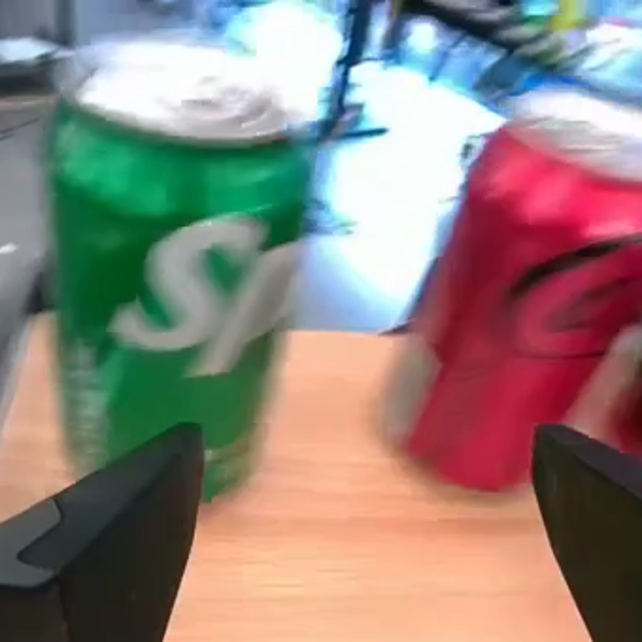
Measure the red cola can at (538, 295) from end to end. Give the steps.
Actual size ≈ 12.1 cm
Endpoints: (466, 484), (612, 102)
Size in pixels = √((612 − 466)² + (484 − 102)²) = 409 px
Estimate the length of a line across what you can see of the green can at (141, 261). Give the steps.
Actual size ≈ 5.5 cm
Endpoints: (53, 248), (292, 284)
Size in pixels = √((292 − 53)² + (284 − 248)²) = 242 px
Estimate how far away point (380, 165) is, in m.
2.68
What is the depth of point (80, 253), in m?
0.13
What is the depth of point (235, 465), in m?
0.19
